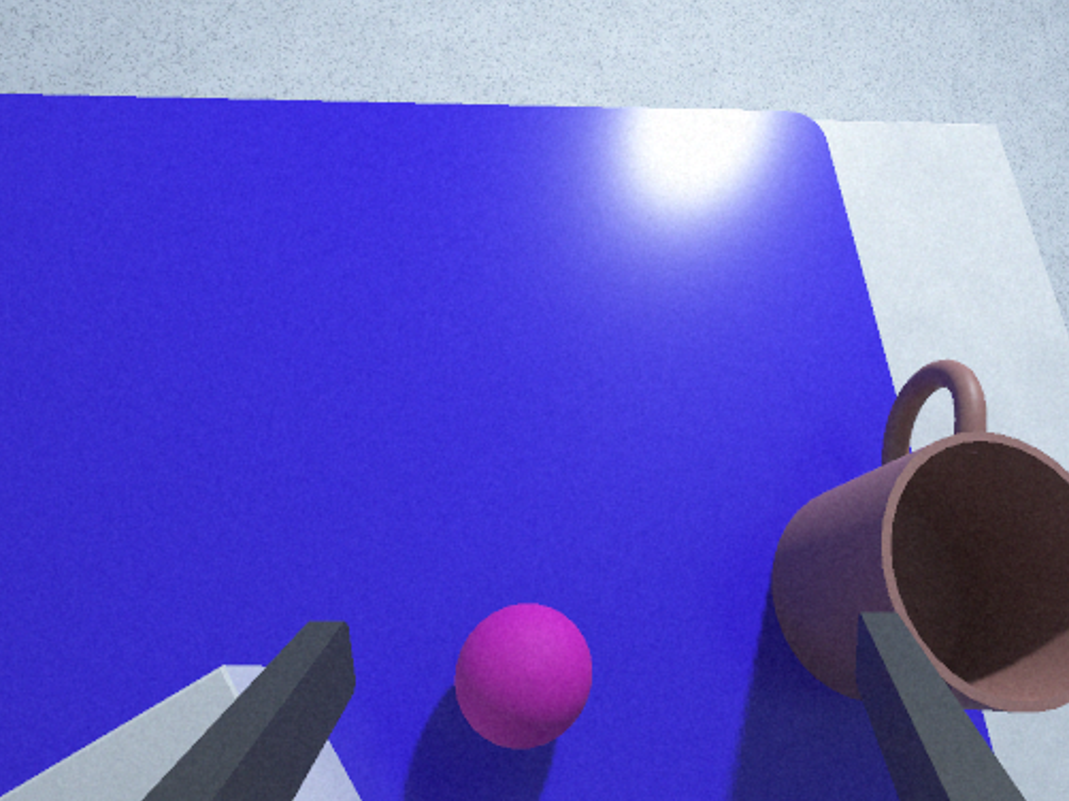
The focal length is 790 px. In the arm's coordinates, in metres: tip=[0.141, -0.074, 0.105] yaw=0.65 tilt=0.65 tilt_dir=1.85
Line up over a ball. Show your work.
Ball: at (522, 676)
Spot straight below the gripper: (526, 659)
Offset right in the picture ≈ -0.001 m
Offset up in the picture ≈ -0.004 m
Picture right, in the arm's axes = (cos(yaw), sin(yaw)) = (cos(0.65), sin(0.65)) = (0.796, 0.605)
Picture up, in the arm's axes = (-sin(yaw), cos(yaw)) = (-0.605, 0.796)
Move = offset right × picture right + offset up × picture up = -0.001 × (0.796, 0.605) + (-0.004) × (-0.605, 0.796) = (0.002, -0.004) m
New position = tip + move = (0.141, -0.074) + (0.002, -0.004) = (0.143, -0.078) m
Distance to move = √(0.002² + (-0.004)²) = 0.004 m
Lined up before moving (within 0.02 m)? 0.004 < 0.02, so yes
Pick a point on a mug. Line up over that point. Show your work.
Mug: at (959, 561)
Spot straight below the gripper: (526, 659)
Offset right in the picture ≈ 0.169 m
Offset up in the picture ≈ 0.035 m
Picture right, in the arm's axes = (cos(yaw), sin(yaw)) = (cos(0.65), sin(0.65)) = (0.796, 0.605)
Picture up, in the arm's axes = (-sin(yaw), cos(yaw)) = (-0.605, 0.796)
Move = offset right × picture right + offset up × picture up = 0.169 × (0.796, 0.605) + 0.035 × (-0.605, 0.796) = (0.113, 0.130) m
New position = tip + move = (0.141, -0.074) + (0.113, 0.130) = (0.254, 0.056) m
Distance to move = √(0.113² + 0.130²) = 0.172 m
Lined up before moving (within 0.02 m)? 0.172 ≥ 0.02, so no
